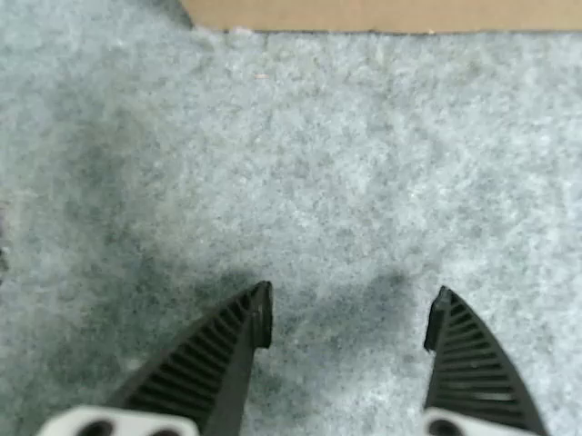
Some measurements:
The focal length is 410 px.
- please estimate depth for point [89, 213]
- 14.8 cm
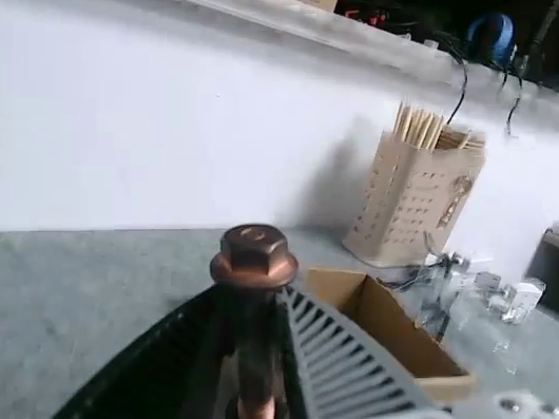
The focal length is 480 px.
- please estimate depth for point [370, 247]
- 63.8 cm
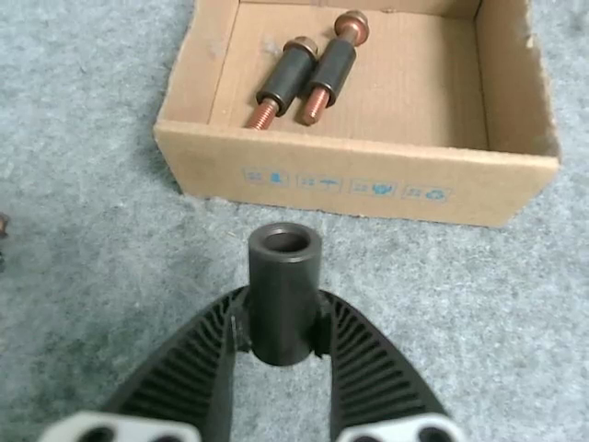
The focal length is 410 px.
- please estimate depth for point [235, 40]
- 24.8 cm
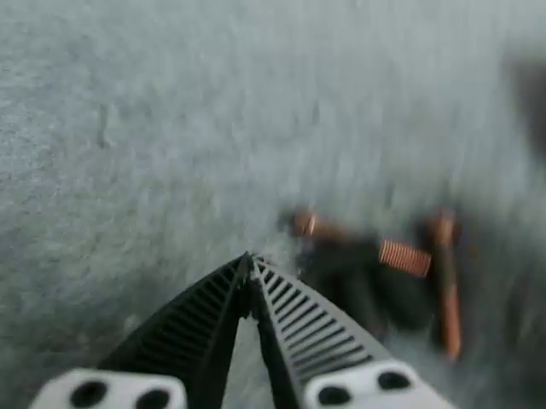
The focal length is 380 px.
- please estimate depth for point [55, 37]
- 31.3 cm
